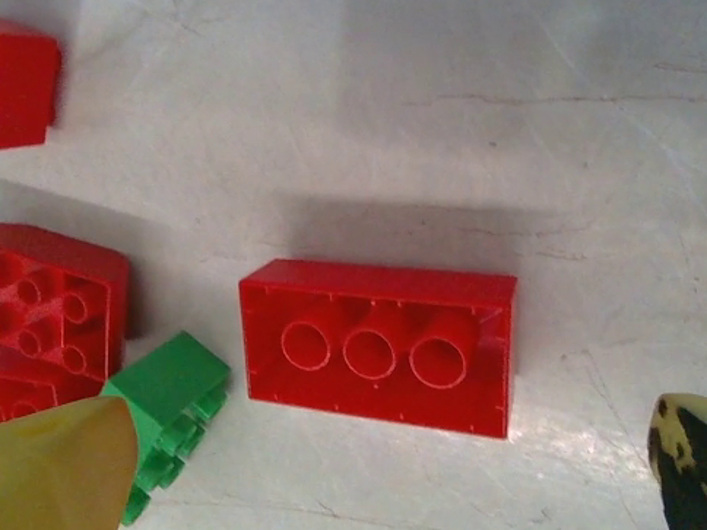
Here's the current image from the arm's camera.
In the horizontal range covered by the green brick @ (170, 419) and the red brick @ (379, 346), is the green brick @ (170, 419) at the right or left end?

left

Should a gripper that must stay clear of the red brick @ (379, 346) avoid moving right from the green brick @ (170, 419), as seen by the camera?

yes

